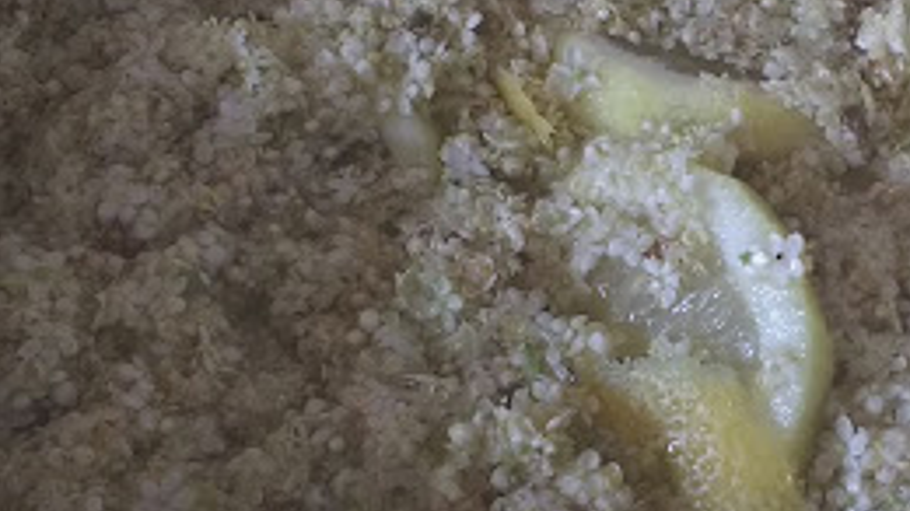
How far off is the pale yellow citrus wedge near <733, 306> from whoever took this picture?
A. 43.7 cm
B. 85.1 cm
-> A
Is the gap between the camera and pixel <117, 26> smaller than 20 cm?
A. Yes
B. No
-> B
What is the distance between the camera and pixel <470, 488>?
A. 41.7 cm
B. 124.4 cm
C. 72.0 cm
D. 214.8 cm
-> A
